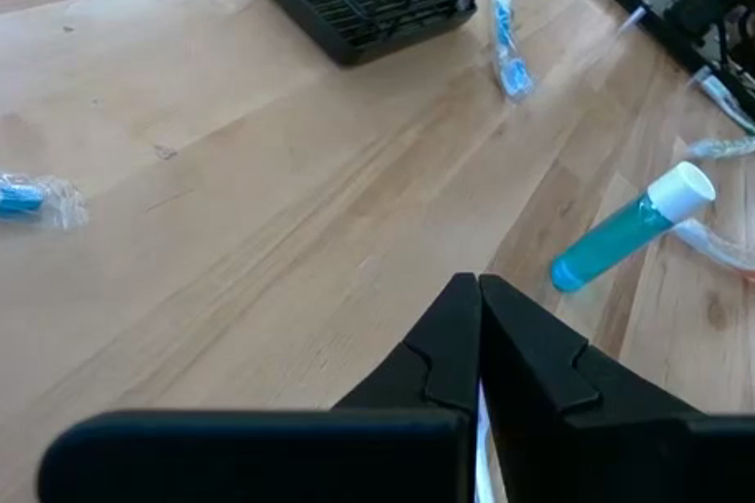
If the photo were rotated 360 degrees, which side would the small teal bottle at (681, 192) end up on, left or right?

right

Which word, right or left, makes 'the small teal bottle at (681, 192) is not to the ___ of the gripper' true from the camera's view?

left

